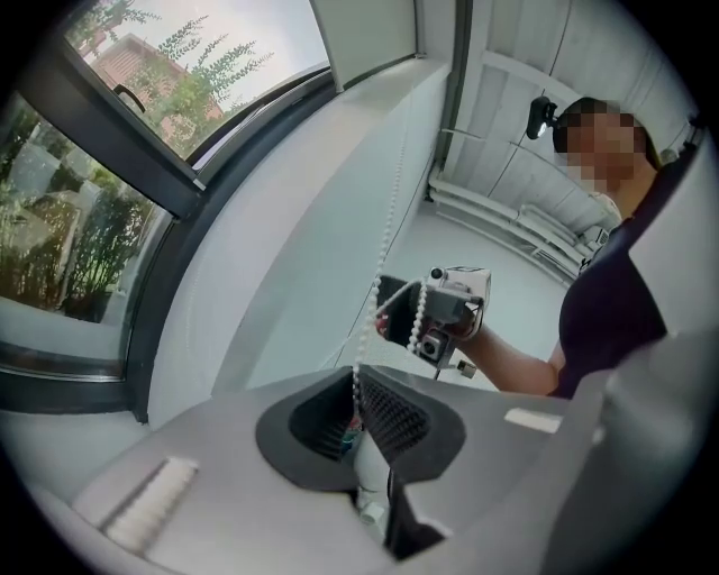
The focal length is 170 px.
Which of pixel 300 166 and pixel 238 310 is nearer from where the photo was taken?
pixel 238 310

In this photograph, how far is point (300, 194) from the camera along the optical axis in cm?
26.1

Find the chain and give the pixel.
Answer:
[381,258]

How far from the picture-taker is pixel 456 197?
1.624 m

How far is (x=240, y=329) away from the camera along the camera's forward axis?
22.2cm

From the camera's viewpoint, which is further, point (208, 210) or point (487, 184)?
point (487, 184)

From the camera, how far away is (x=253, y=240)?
0.255 metres

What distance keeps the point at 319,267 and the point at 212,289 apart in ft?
0.691

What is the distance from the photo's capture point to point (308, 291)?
352mm

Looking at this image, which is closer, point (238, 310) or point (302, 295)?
point (238, 310)

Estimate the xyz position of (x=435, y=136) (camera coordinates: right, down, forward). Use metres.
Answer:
(0.639, -1.191, 1.029)

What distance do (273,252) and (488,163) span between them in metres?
2.148

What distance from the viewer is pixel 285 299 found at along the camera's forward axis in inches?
11.51

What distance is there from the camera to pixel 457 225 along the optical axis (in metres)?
1.860

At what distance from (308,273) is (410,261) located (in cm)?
164.8

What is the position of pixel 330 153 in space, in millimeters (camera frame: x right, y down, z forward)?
(-48, -255, 280)

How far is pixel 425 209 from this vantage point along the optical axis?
1.957 metres

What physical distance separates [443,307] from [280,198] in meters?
0.305
